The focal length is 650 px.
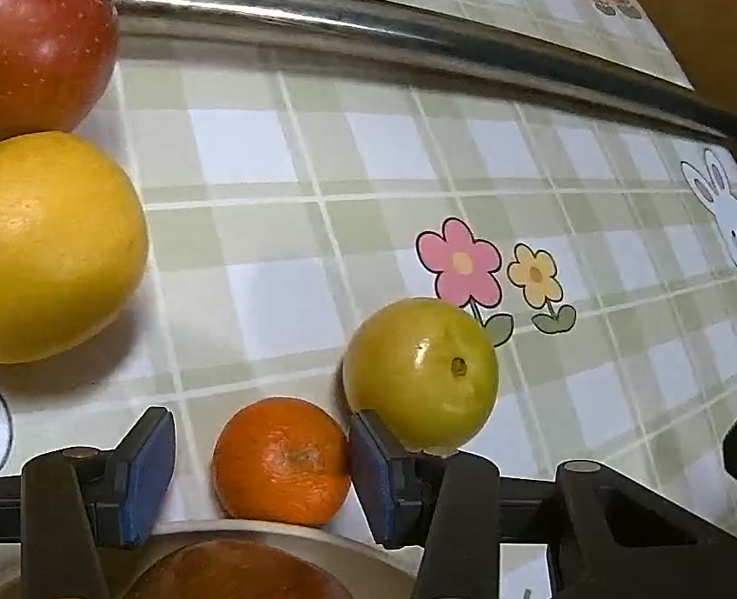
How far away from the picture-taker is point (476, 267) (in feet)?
0.850

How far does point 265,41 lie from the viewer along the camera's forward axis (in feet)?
0.776

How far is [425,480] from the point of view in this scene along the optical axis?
112 millimetres

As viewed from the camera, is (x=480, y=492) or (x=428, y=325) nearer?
(x=480, y=492)

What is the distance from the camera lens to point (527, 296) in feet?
0.878

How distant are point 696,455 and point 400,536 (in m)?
0.248

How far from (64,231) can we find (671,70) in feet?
1.602

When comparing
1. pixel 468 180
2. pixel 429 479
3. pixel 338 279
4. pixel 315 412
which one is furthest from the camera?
pixel 468 180

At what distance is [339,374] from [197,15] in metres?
0.136

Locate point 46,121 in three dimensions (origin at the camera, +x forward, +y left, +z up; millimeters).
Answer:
(149, 82, 46)

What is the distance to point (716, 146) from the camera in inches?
17.44

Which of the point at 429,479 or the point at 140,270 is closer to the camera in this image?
the point at 429,479

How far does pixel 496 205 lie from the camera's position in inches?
11.01

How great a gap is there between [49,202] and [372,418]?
8.7 cm

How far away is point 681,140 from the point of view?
0.411m

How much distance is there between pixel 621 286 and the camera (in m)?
0.306

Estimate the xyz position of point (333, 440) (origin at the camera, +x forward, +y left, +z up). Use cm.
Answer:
(16.9, 0.9, -3.7)

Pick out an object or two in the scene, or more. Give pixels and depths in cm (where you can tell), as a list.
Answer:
- yellow lemon (30, 246): 12.6 cm
- long steel rod (359, 27): 24.7 cm
- beige plate (359, 555): 15.3 cm
- yellow-green round fruit (421, 372): 17.9 cm
- small orange tangerine (282, 462): 15.8 cm
- dark red apple (242, 575)
